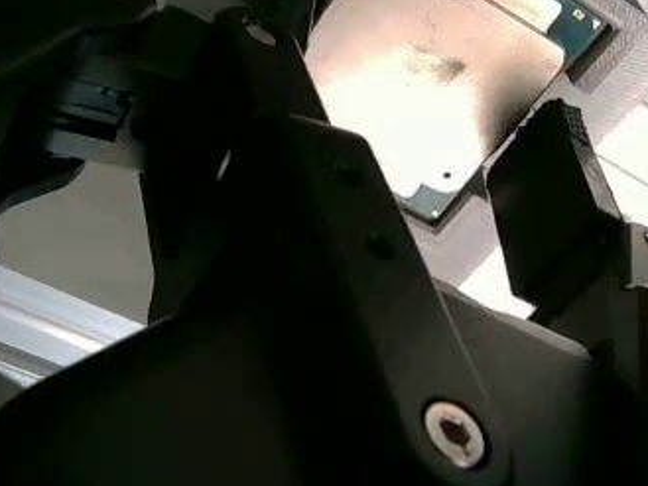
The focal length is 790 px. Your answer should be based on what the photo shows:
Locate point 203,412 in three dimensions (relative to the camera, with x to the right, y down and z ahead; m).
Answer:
(-0.011, 0.015, 0.070)

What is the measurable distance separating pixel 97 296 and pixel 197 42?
0.10 meters

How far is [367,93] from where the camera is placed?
14.3 centimetres

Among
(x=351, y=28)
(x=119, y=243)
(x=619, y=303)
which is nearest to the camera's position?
(x=619, y=303)

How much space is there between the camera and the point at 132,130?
0.12 meters

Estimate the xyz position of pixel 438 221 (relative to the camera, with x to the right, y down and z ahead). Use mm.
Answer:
(24, -5, 166)

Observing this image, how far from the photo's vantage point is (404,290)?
8.1 cm

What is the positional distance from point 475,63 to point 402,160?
2.4 centimetres

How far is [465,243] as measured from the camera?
0.596 ft

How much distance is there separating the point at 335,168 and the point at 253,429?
0.117 ft

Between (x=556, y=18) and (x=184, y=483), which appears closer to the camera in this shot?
(x=184, y=483)

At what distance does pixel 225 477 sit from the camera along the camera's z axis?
0.07 m

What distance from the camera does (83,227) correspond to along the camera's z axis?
0.612ft

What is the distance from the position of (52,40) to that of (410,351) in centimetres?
5.6

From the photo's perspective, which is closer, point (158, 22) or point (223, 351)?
point (223, 351)

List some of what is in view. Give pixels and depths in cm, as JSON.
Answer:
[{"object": "cpu", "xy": [436, 58], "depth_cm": 13.7}]

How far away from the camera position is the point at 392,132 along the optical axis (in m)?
0.15

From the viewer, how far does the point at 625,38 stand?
13.6 cm
